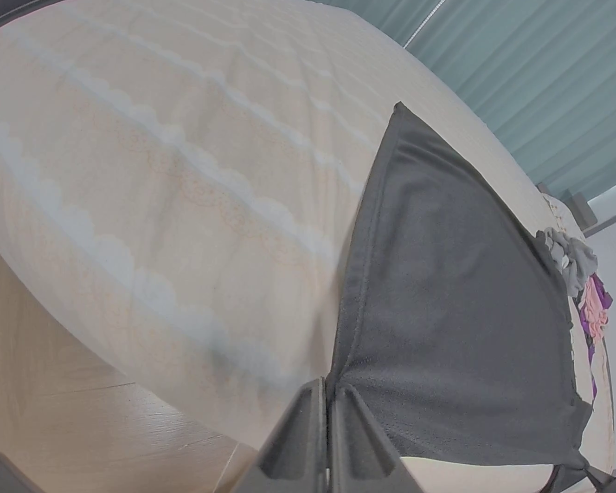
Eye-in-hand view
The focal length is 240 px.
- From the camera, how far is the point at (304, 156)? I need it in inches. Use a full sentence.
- In this image, the depth of the point at (304, 156) is roughly 7.2 in.
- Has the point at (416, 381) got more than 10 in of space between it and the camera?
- no
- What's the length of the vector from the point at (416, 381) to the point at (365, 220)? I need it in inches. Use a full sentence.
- Measured in 3D, the distance from the point at (416, 381) to the point at (365, 220) is 4.6 in.
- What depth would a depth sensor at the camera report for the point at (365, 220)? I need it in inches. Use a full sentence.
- The z-distance from the camera to the point at (365, 220) is 6.9 in.
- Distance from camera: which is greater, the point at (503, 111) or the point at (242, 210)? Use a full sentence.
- As for the point at (503, 111) and the point at (242, 210), the farther away is the point at (503, 111).
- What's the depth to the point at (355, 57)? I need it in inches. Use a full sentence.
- From the viewpoint of this photo, the point at (355, 57) is 15.5 in away.
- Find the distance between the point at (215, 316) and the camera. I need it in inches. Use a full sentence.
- From the lens, the point at (215, 316) is about 4.3 in away.
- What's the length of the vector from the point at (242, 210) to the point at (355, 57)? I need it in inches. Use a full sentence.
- The point at (242, 210) and the point at (355, 57) sit about 17.7 in from each other.
